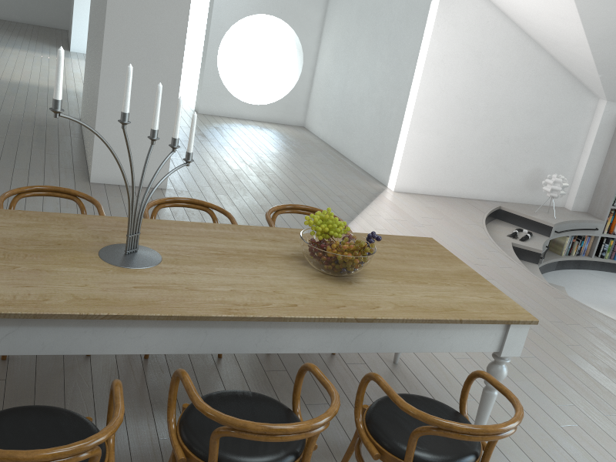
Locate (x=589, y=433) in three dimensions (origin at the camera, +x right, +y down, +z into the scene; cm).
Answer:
(157, 113, 382)

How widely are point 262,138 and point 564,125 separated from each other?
4015mm

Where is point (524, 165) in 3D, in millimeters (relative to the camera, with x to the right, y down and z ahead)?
(2762, -829, 8682)

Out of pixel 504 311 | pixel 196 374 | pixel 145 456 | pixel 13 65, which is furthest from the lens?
pixel 13 65

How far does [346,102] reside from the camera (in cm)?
960

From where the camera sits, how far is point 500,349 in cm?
316

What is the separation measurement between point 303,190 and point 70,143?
2.59 meters

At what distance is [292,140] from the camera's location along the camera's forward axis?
389 inches

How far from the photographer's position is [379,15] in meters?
8.80

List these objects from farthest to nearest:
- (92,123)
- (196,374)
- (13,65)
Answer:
1. (13,65)
2. (92,123)
3. (196,374)

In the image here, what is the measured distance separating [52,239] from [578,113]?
7.46 meters

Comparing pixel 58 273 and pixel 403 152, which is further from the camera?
pixel 403 152

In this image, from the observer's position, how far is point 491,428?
2.32 meters

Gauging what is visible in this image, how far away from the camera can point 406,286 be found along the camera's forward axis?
10.5 feet

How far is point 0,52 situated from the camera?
483 inches

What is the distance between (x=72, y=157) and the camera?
696 cm

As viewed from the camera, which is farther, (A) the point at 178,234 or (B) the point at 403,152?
(B) the point at 403,152

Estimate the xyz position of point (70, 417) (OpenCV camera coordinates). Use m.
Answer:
(-0.81, 0.63, 2.32)

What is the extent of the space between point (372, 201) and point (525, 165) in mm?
2396

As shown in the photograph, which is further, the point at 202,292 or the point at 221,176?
the point at 221,176

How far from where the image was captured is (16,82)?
33.0 feet

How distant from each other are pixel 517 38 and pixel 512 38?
0.24ft

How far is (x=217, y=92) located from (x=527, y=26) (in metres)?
4.72
